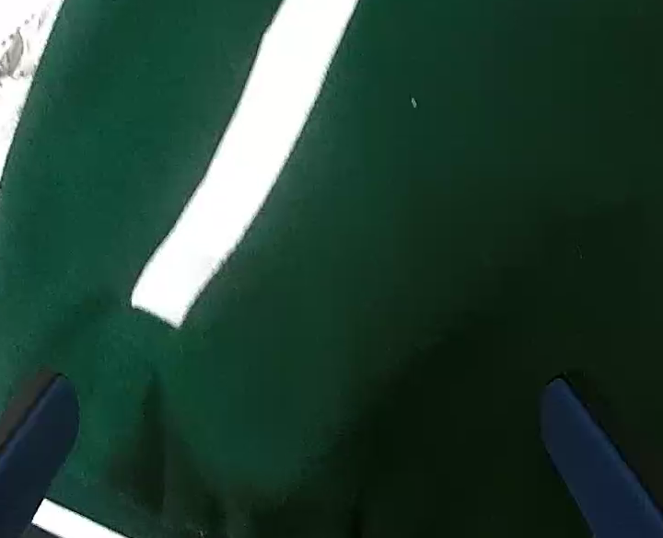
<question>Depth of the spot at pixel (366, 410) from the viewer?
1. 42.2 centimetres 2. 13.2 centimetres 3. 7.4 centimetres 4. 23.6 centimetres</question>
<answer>2. 13.2 centimetres</answer>
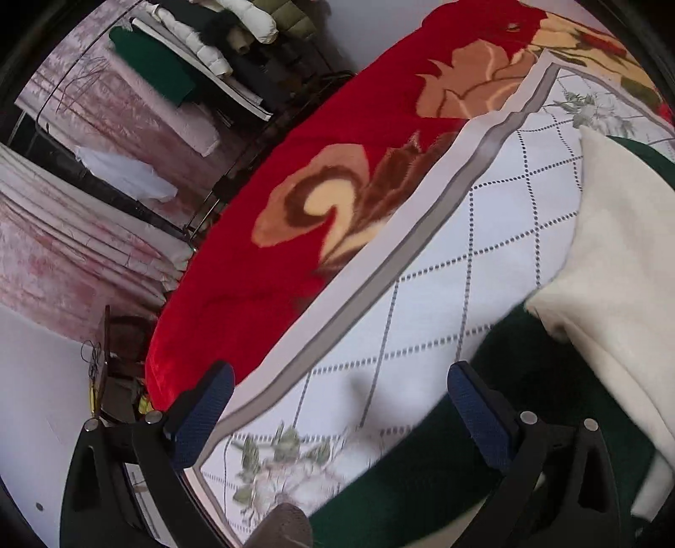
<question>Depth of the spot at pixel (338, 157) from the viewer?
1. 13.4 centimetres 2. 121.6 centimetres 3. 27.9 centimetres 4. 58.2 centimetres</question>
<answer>3. 27.9 centimetres</answer>
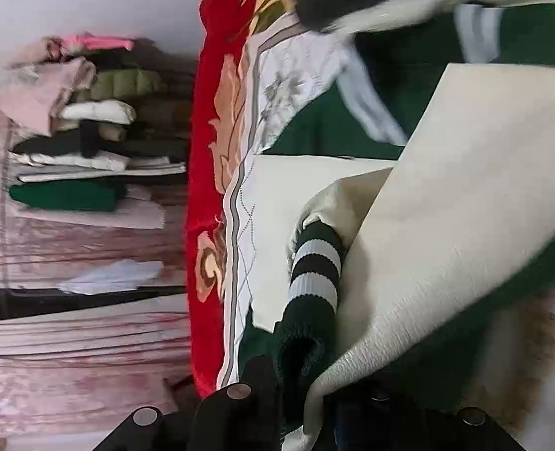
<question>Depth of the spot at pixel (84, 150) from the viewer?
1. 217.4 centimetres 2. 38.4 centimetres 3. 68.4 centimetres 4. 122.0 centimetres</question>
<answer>4. 122.0 centimetres</answer>
